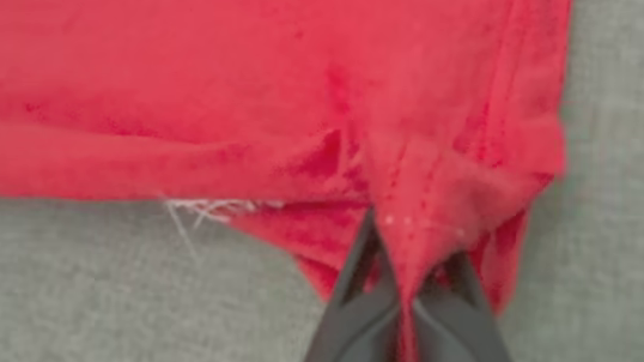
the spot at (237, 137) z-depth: 0.165 meters
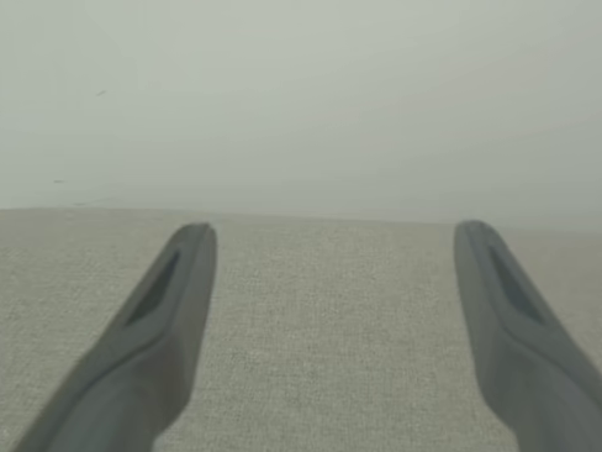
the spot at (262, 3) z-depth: 0.625 meters
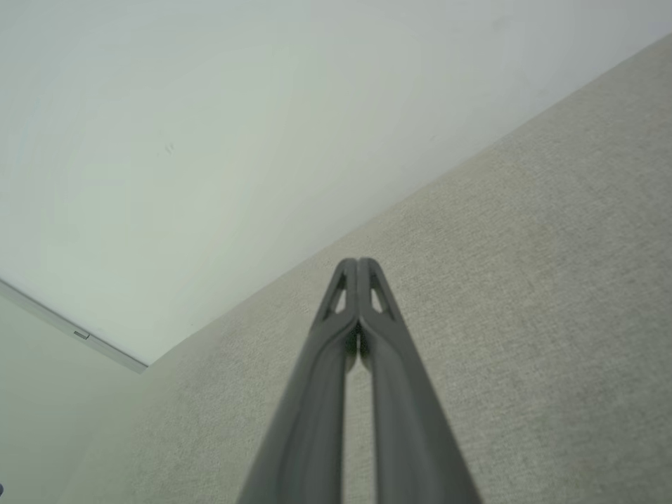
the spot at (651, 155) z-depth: 0.214 meters
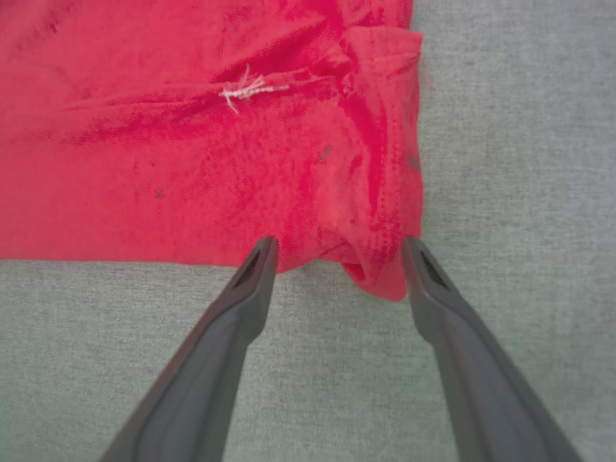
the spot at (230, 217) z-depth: 0.139 meters
